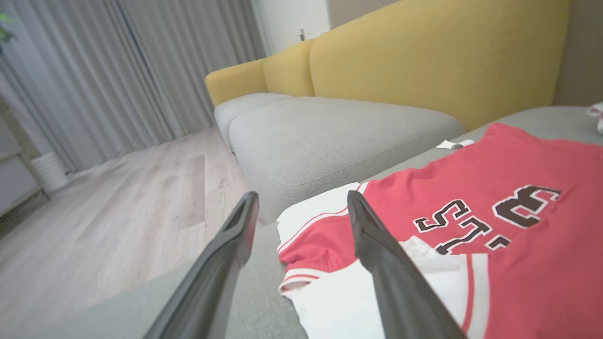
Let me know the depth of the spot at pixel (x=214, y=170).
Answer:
1.648 meters.
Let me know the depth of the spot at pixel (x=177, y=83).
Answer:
2.963 meters.
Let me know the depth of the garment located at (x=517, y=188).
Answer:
0.235 meters.
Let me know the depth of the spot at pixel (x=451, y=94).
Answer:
0.647 meters.
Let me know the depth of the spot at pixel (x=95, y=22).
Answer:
2.449 meters.
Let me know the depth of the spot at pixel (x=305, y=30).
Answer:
1.932 meters.
